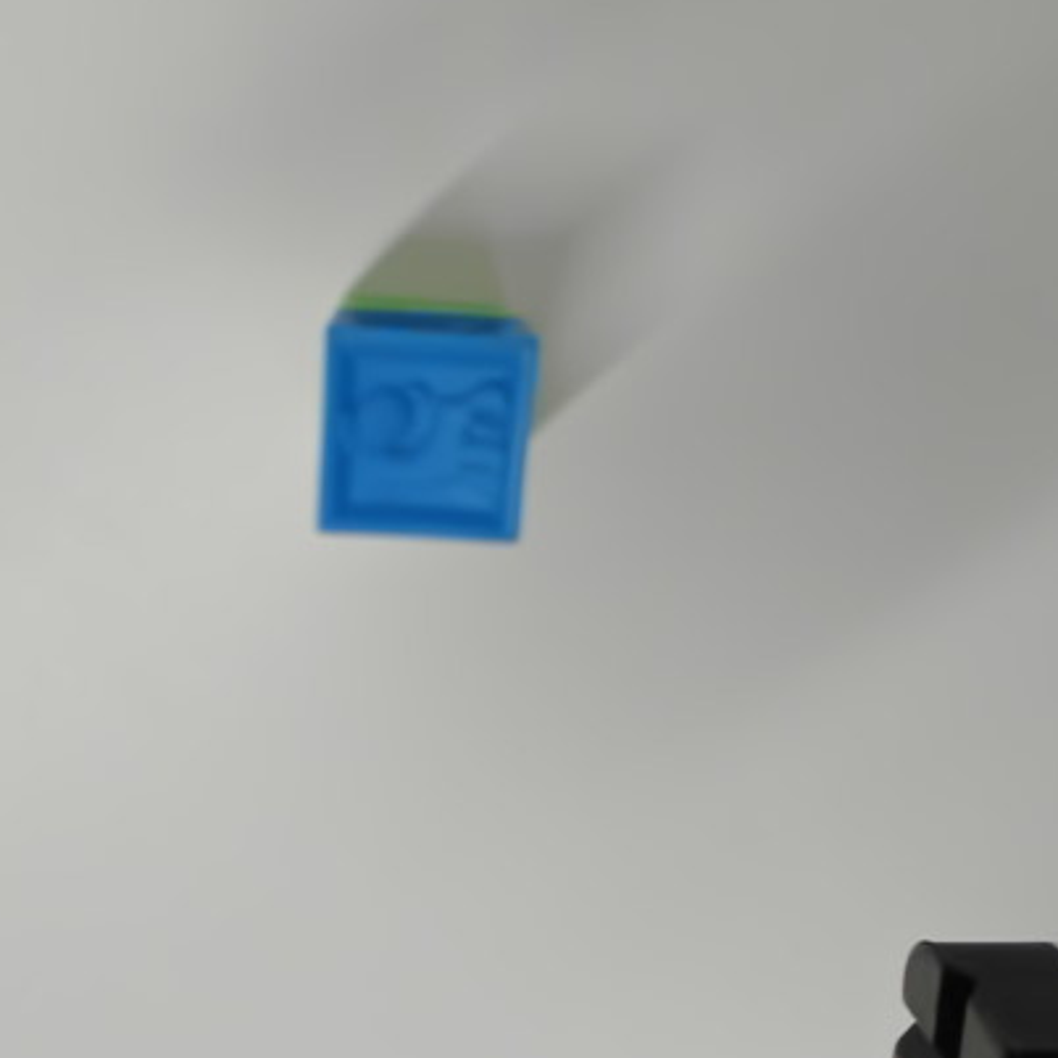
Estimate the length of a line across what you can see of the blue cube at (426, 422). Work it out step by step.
Real span ≈ 5.1 cm
Edges: (328, 417), (528, 429)
Span in pixels = sqrt((528 - 328)^2 + (429 - 417)^2) = 200 px
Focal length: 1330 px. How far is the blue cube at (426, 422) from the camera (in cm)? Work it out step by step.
Distance from the camera = focal length * real span / span in pixels = 1330 * 5.1 / 200 = 33.9 cm
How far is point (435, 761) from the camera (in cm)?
48.4
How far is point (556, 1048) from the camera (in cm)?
52.2
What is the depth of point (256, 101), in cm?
41.6
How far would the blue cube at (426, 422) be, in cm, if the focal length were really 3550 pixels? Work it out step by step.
Distance from the camera = focal length * real span / span in pixels = 3550 * 5.1 / 200 = 90.5 cm
